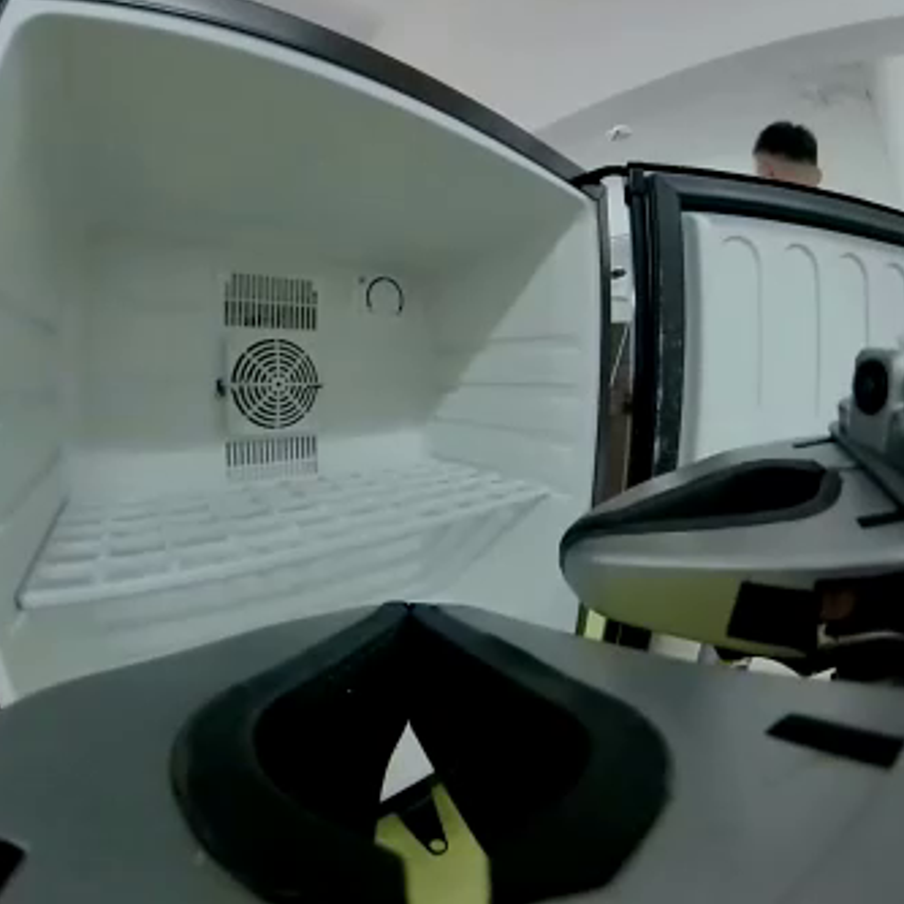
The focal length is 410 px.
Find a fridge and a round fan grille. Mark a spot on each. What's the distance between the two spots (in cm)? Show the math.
Fridge: at (245, 318), depth ≈ 34.1 cm
Round fan grille: at (275, 384), depth ≈ 35.6 cm
Offset across the image ≈ 6.1 cm
Depth offset = 35.6 - 34.1 = 1.5 cm
Total distance = sqrt(offset across the image^2 + depth offset^2) = sqrt(6.1^2 + 1.5^2) = 6.3 cm
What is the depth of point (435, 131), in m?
0.20
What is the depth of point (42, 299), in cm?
18.8
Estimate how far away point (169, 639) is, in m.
0.30
